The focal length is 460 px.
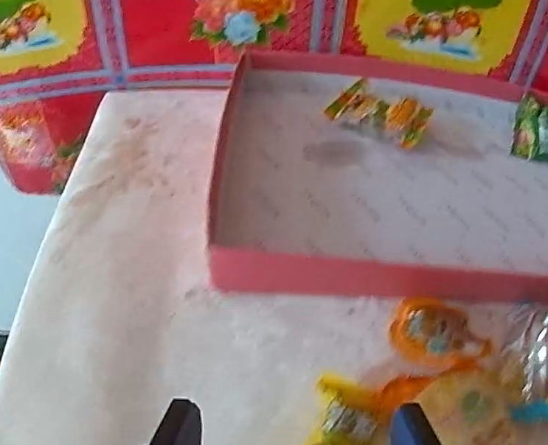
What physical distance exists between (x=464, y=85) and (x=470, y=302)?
17.5 cm

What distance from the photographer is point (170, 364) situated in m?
0.18

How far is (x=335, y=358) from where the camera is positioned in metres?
0.18

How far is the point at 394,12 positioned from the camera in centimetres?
26.7

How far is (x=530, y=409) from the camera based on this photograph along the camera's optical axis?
15.3cm

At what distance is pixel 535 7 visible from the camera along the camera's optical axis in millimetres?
244

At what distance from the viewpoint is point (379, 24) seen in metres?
0.28

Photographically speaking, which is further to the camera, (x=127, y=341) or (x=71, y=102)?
(x=71, y=102)

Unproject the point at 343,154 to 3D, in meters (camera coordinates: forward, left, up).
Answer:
(0.268, -0.041, 0.042)

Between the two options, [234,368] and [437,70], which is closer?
[234,368]

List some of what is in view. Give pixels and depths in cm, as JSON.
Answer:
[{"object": "shallow pink tray", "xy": [445, 275], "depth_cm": 18.4}, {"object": "green packet", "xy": [546, 132], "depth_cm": 26.8}, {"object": "orange jelly cup", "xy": [428, 334], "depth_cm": 17.6}]

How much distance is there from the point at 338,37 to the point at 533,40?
0.457 feet

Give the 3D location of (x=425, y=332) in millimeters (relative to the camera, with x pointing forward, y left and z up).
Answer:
(177, -64, -45)

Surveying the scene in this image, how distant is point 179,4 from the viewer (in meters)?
0.27

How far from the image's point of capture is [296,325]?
0.20 meters

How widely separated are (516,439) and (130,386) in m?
0.16

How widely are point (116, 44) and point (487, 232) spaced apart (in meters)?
0.27

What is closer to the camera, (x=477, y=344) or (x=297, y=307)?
(x=477, y=344)
